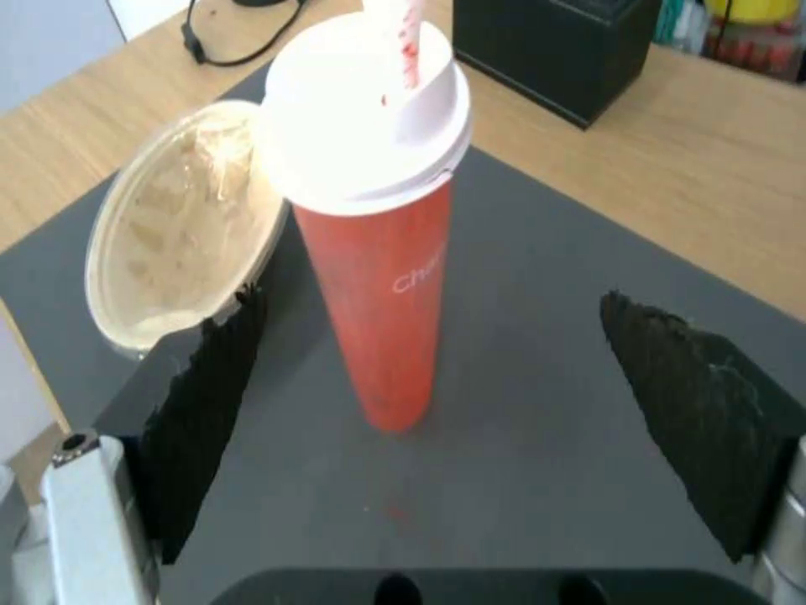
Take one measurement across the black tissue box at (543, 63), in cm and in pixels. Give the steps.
Real size ≈ 19.9 cm
Endpoints: (468, 63), (642, 63)
Size in pixels = 642 − 468 = 174 px
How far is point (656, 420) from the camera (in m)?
0.101
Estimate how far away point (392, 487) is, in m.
0.276
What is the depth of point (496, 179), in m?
0.417
